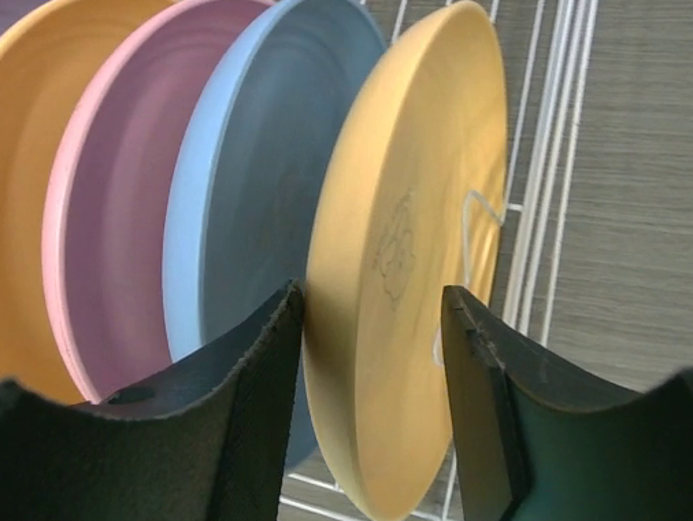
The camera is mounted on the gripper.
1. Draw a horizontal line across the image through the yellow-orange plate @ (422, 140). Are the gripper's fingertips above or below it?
In the image, the gripper's fingertips are below the yellow-orange plate @ (422, 140).
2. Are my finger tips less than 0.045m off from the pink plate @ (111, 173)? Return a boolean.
False
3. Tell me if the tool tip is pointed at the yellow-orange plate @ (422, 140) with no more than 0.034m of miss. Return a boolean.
True
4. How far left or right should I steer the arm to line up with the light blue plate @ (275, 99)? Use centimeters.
I'd say 3.7cm to the left.
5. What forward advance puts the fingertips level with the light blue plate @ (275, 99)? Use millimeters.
Around 81mm to go.
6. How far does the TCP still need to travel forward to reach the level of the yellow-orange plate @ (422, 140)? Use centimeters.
Something like 6.1cm.
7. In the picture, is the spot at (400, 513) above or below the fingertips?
The spot at (400, 513) appears below the fingertips in the picture.
